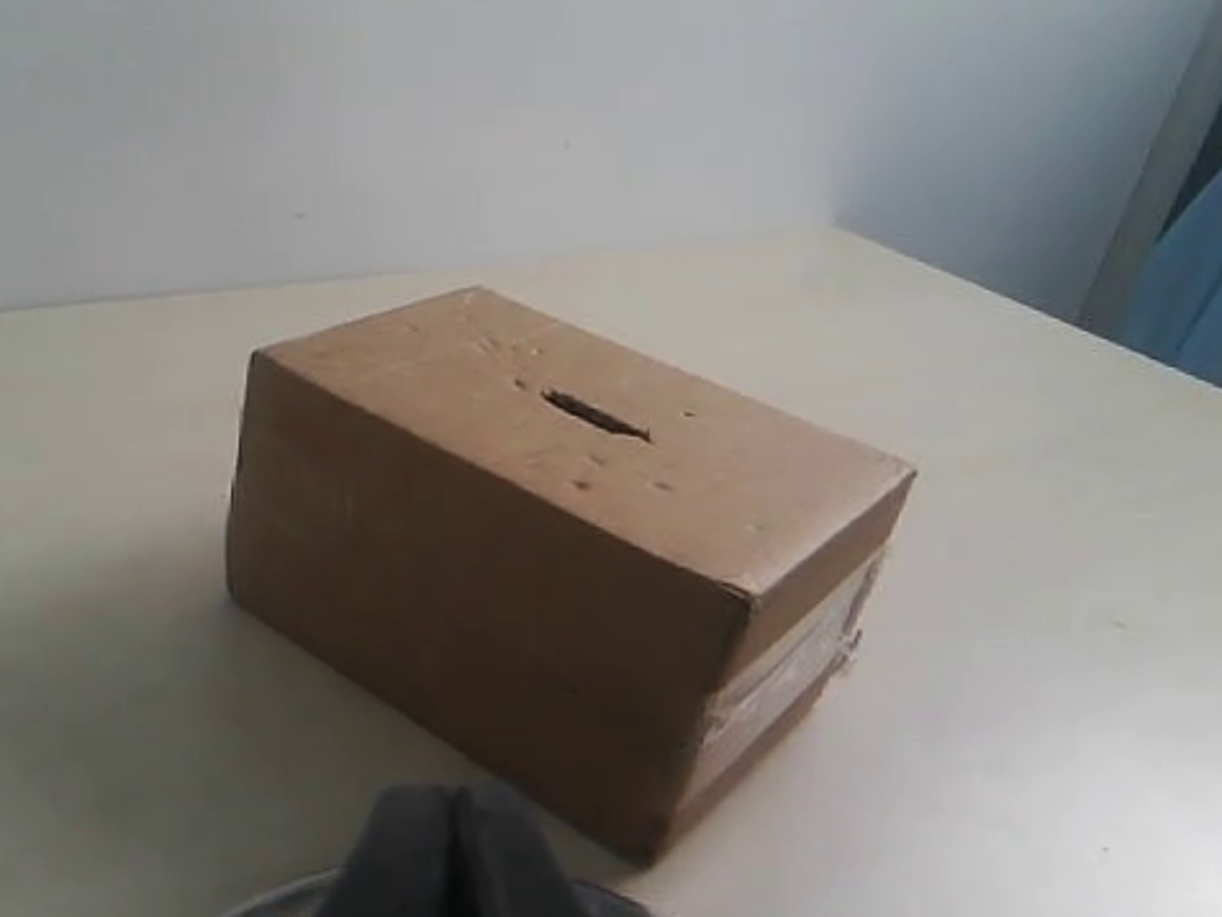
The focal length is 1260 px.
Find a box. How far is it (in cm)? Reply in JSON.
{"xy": [599, 563], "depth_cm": 37.1}
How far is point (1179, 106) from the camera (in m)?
1.356
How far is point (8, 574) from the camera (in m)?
0.484
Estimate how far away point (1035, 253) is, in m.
1.348
